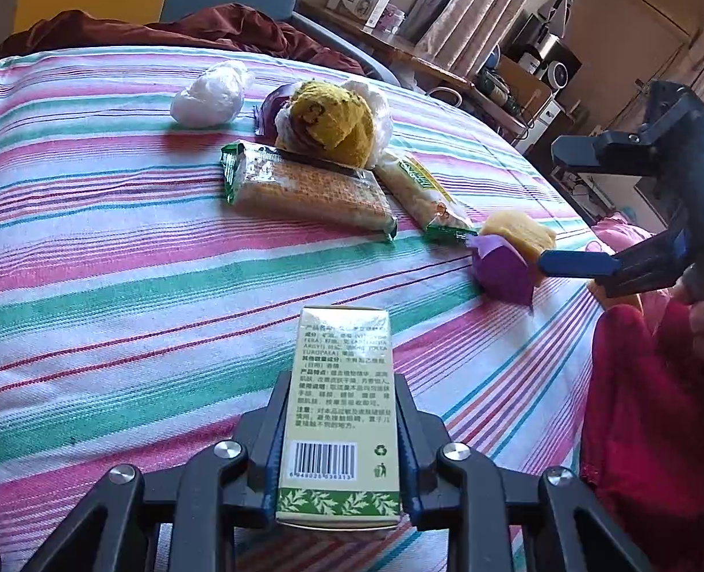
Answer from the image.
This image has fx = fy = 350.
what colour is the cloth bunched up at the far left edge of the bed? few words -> dark reddish brown
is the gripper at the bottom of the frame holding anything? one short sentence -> Yes, it's holding a small printed carton with a barcode between its jaws.
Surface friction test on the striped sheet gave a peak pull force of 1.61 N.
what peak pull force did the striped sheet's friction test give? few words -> 1.61 N
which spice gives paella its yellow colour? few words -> saffron
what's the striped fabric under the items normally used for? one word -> bedding
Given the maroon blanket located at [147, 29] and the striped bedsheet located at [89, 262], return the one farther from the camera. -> The maroon blanket.
